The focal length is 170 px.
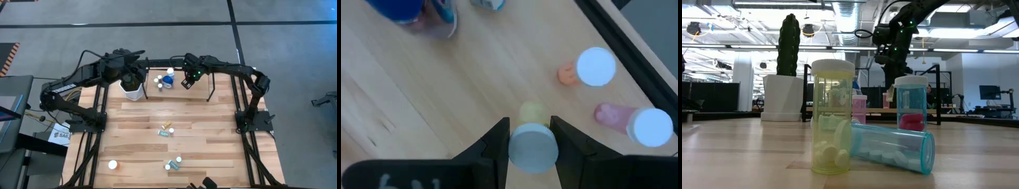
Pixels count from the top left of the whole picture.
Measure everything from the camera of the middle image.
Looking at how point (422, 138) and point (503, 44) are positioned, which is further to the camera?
point (422, 138)

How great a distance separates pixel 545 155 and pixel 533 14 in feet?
0.465

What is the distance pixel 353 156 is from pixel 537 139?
10.74 inches

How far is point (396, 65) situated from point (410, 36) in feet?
0.110

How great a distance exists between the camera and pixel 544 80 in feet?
0.574

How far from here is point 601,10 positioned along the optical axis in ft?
0.641

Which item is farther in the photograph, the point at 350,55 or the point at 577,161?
the point at 350,55

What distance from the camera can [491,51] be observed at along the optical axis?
17.4 centimetres

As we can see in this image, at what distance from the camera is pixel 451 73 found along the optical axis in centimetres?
17.6

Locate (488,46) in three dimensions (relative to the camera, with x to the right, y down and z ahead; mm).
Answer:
(-23, -50, 174)

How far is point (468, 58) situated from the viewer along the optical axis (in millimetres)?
175

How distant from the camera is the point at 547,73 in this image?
174 millimetres

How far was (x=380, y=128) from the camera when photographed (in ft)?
0.739

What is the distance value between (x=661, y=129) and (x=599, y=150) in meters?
0.083

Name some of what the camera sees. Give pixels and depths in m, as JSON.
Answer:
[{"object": "small yellow medicine bottle", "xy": [533, 111], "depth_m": 0.148}, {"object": "orange bottle", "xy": [567, 75], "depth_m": 0.166}, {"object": "pink bottle", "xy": [609, 114], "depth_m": 0.158}]

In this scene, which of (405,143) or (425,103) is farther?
(405,143)

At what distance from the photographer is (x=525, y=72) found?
175mm

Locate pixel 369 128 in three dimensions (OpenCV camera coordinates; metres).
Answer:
(-0.188, 0.045, 0.225)
